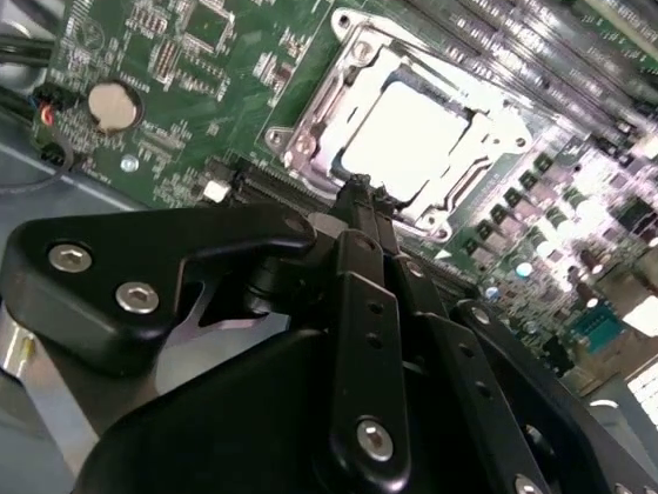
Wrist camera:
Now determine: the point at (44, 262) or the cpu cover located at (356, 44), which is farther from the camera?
The cpu cover located at (356, 44).

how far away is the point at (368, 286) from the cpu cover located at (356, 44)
12.1 cm.

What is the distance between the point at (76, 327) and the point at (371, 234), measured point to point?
8.2 cm.

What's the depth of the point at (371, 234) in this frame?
13.2 cm.

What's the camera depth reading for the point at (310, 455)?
6.4 cm.

